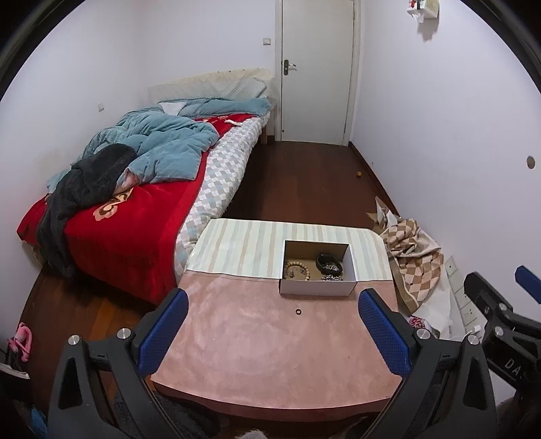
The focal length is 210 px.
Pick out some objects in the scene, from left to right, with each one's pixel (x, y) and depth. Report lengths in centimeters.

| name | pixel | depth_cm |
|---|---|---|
| bed | [141, 244] | 56.0 |
| blue blanket | [167, 148] | 83.8 |
| striped cloth | [254, 249] | 60.4 |
| blue blanket | [259, 107] | 172.3 |
| white cardboard box | [306, 252] | 55.7 |
| black bracelet | [322, 259] | 55.1 |
| brown checkered bag | [416, 261] | 82.7 |

